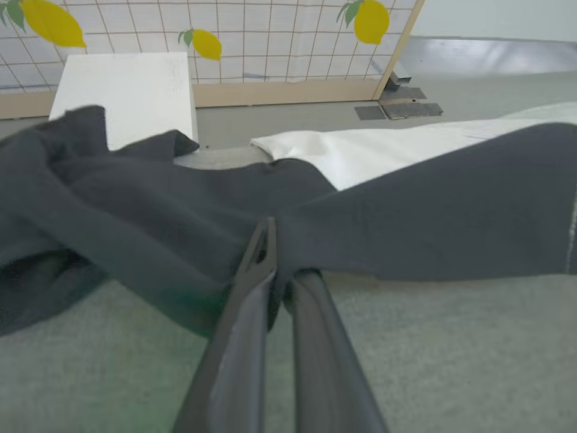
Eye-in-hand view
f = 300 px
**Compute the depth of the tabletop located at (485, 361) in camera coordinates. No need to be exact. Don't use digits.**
one hundred twenty-five millimetres

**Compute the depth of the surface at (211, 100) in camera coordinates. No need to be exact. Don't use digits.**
six hundred forty-two millimetres

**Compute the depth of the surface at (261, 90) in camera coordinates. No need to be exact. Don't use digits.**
six hundred fifty-two millimetres

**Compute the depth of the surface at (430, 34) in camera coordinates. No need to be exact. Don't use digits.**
eight hundred nineteen millimetres

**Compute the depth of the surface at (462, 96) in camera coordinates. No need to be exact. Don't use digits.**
eight hundred twenty-six millimetres

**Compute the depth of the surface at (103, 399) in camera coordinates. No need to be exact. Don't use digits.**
ninety-nine millimetres

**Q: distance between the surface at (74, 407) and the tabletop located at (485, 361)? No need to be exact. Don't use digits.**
one hundred fifty-seven millimetres

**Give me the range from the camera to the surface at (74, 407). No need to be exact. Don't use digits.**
ninety-seven millimetres

